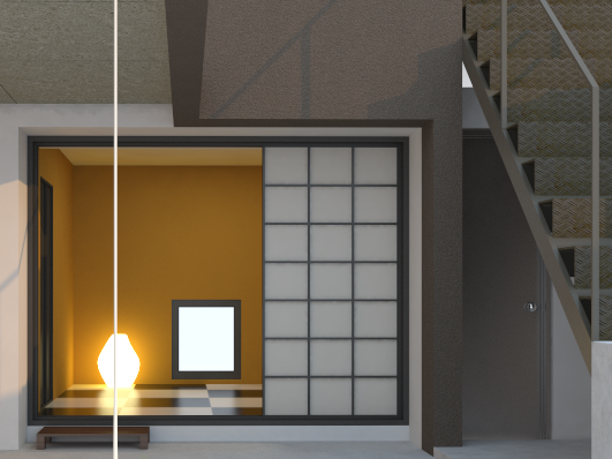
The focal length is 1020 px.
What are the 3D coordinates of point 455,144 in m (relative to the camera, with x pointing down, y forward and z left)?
(-0.51, 6.32, -0.90)

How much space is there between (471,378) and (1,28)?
12.3 feet

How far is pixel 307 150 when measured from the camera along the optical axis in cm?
701

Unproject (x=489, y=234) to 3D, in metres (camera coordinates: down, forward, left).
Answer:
(0.04, 6.75, -1.17)

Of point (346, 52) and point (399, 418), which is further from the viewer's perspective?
point (399, 418)

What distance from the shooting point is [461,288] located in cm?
627

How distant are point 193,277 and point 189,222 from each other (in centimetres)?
52

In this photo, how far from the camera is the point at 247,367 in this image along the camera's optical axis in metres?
9.54

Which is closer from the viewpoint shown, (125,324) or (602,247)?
(602,247)

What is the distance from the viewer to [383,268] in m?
7.02

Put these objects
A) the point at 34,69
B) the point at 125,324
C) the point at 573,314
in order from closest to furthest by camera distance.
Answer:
the point at 573,314 → the point at 34,69 → the point at 125,324

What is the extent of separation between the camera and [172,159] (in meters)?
9.18

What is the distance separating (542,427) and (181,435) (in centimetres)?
234

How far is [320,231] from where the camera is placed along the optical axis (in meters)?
6.98

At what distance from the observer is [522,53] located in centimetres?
616

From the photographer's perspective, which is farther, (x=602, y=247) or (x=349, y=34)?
(x=349, y=34)

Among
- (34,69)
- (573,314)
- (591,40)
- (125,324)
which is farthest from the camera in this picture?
(125,324)

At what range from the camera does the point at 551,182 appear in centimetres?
512

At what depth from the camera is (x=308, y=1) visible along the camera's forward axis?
6.27 meters

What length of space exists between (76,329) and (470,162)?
435cm

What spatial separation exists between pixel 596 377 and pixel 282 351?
9.73ft

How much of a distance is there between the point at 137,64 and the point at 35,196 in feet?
6.00

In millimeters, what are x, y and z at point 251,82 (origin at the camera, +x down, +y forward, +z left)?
(-883, 6202, 331)
